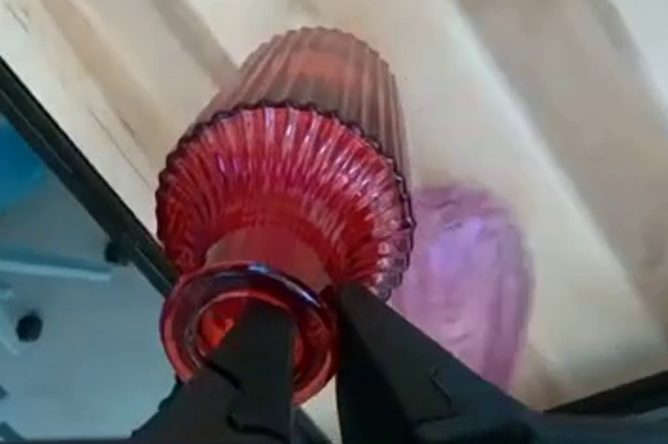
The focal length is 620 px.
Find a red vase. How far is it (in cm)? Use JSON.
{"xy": [284, 214], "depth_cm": 11.6}
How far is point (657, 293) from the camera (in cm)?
26.9
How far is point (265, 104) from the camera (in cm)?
12.2
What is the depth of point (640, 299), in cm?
27.2
